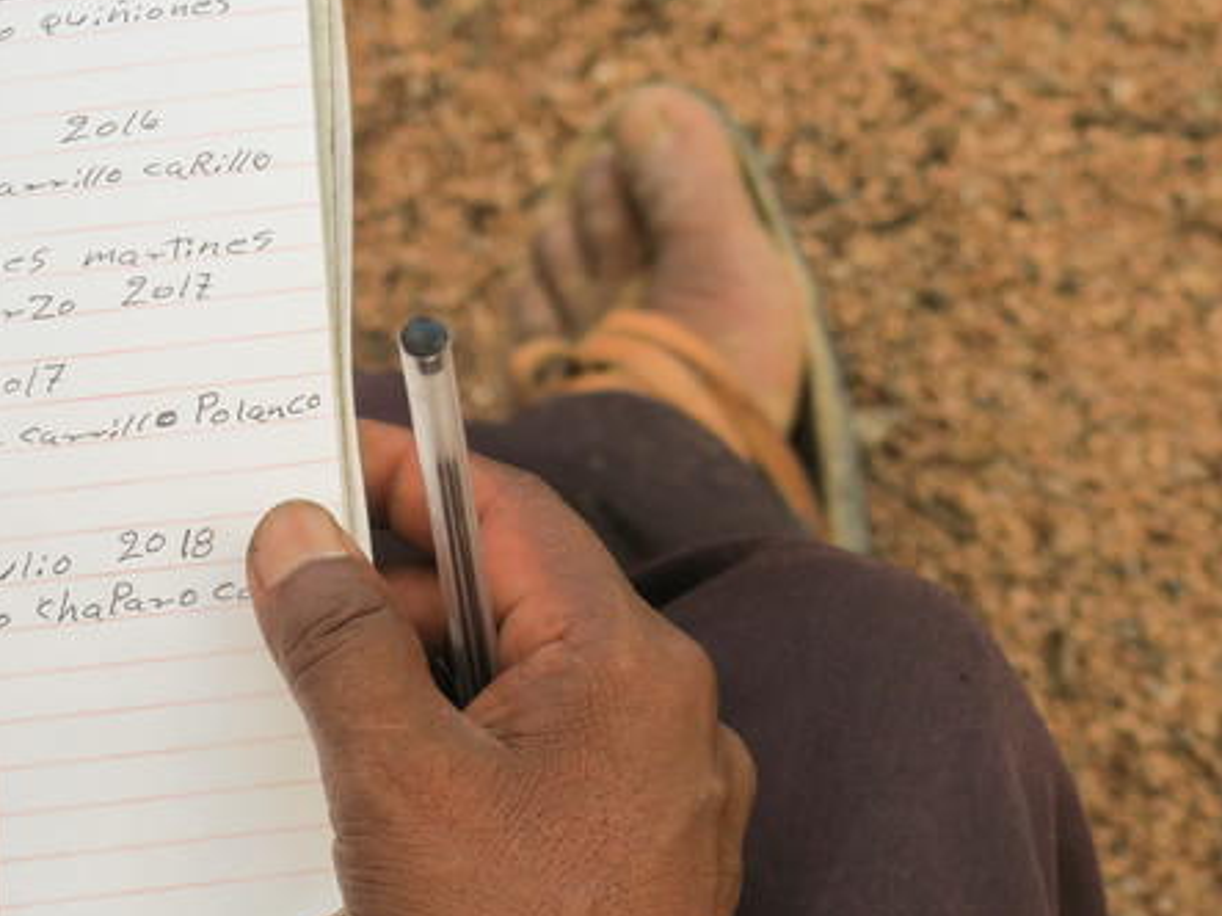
Would you say the leather sandal sits under 190 cm away from the camera?
yes
Would you say pixel [1201, 743] sits under 160 cm away from the camera?
yes
Would you say pixel [809, 28] sits under 120 cm away from the camera?
yes
